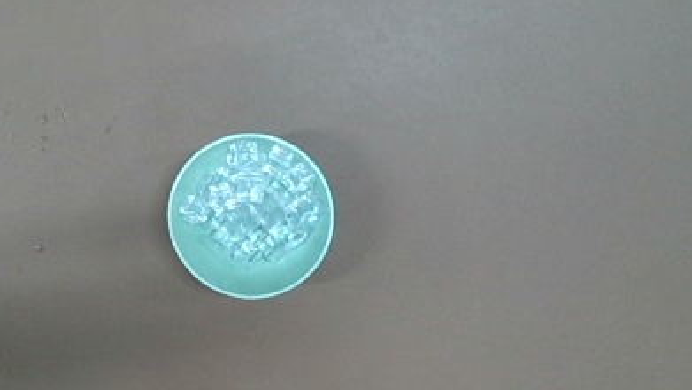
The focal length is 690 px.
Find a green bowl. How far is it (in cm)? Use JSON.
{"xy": [252, 220], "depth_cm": 57.4}
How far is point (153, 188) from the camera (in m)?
0.600
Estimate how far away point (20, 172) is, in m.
0.600
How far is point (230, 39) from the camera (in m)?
0.571
